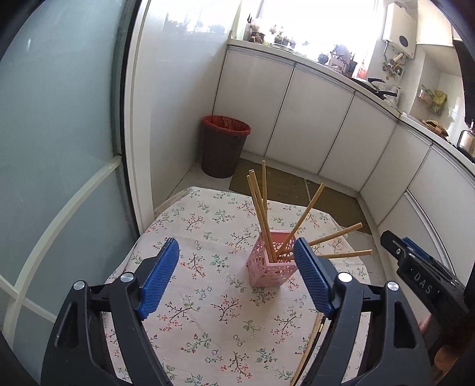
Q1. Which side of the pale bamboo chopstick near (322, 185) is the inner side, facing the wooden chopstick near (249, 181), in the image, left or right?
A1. Left.

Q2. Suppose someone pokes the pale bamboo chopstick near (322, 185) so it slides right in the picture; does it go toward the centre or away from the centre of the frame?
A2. Away from the centre.

